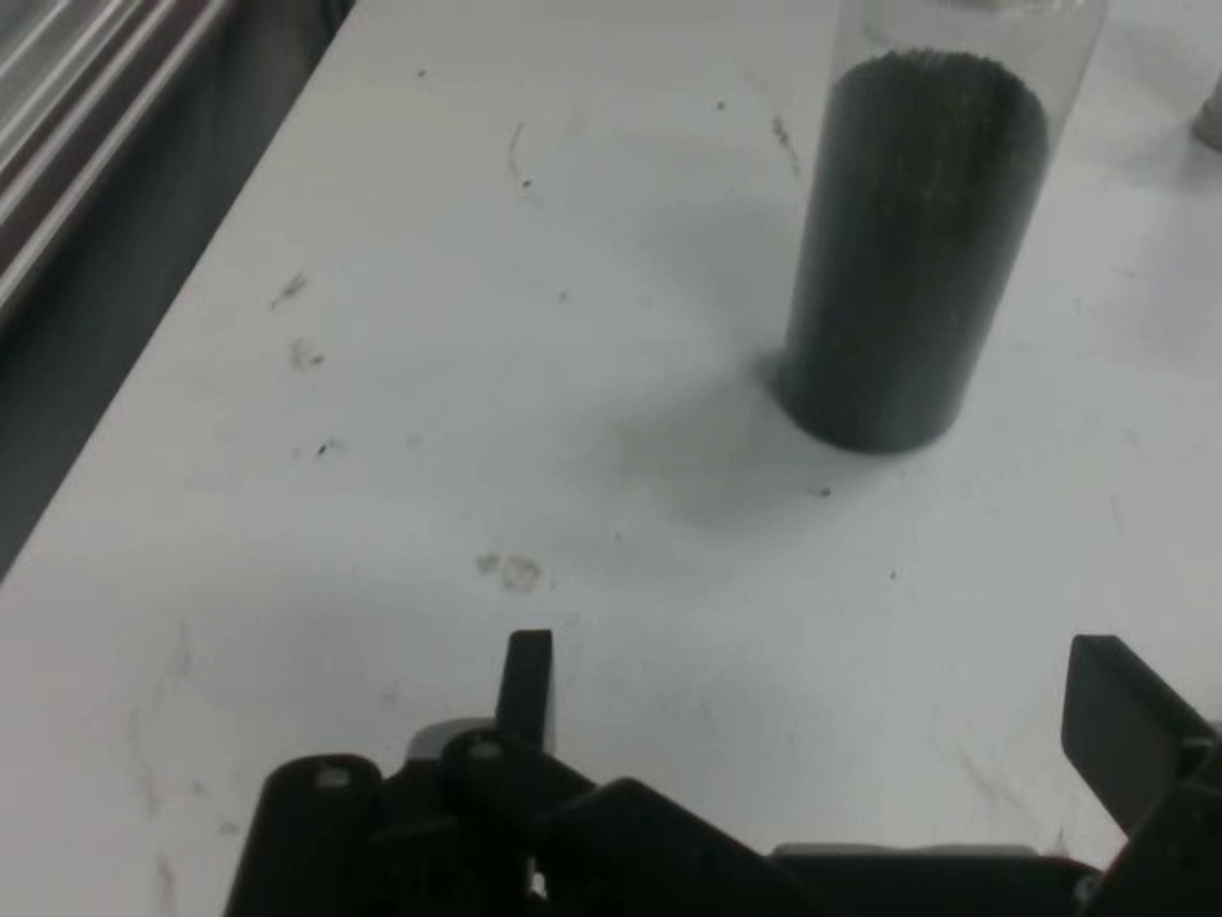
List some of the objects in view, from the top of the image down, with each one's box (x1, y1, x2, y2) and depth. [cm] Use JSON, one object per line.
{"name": "clear bottle with black powder", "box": [781, 0, 1107, 453], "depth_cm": 28.9}
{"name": "small grey metal object", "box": [1195, 78, 1222, 151], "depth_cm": 49.8}

